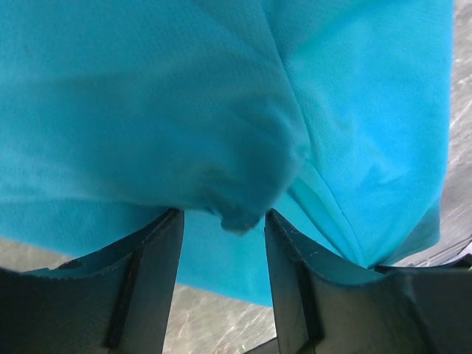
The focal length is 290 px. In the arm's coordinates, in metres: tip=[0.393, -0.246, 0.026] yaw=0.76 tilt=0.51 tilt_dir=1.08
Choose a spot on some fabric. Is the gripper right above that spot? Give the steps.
Fabric: pixel (223, 110)
Going straight down, the gripper lands at: (218, 206)
Error right in the image ≈ 0.007 m
Error up in the image ≈ 0.051 m
Image right, in the arm's axes = (cos(yaw), sin(yaw)) = (cos(0.76), sin(0.76)) = (0.725, 0.689)
Image up, in the arm's axes = (-sin(yaw), cos(yaw)) = (-0.689, 0.725)
Move = error right · image right + error up · image up = 0.007 · (0.725, 0.689) + 0.051 · (-0.689, 0.725) = (-0.030, 0.042) m
Goal = tip + move = (0.393, -0.246) + (-0.030, 0.042) = (0.363, -0.204) m
Distance to move = √((-0.030)² + 0.042²) = 0.052 m
Lined up (within 0.02 m)? 0.052 ≥ 0.02, so no
